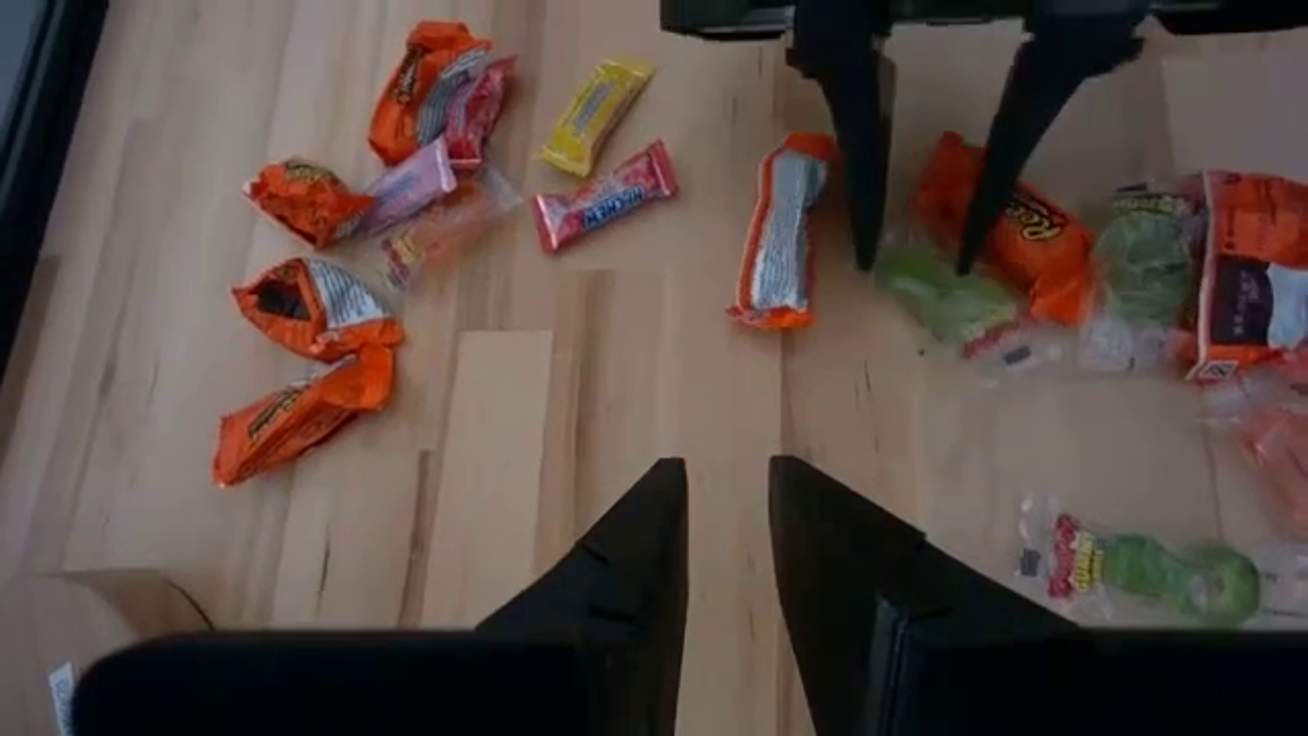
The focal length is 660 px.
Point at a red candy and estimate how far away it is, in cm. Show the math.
Position in the image: (575, 213)
Opposite edges: (537, 228), (671, 167)
Span in pixels = sqrt((671 - 537)**2 + (228 - 167)**2) = 147 px
True span ~ 6.1 cm
Depth = focal length * true span / span in pixels = 660 * 6.1 / 147 = 27.4 cm
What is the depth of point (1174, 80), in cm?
24.3
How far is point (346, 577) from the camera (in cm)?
26.7
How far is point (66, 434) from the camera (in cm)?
31.5
